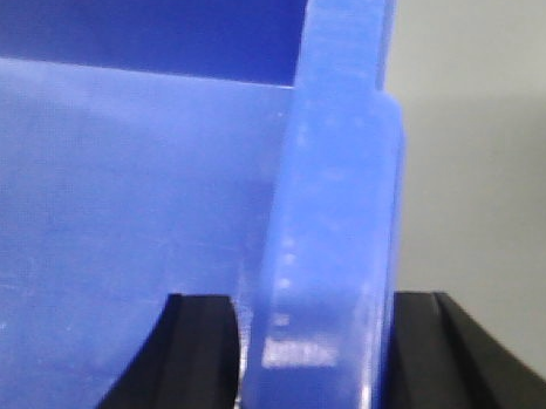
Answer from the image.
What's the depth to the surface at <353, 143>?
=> 11.8 centimeters
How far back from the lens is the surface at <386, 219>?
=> 11.2 centimeters
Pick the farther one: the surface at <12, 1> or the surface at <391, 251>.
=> The surface at <12, 1>
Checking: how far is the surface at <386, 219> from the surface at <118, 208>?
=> 20.7 centimeters
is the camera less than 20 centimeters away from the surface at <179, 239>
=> Nope
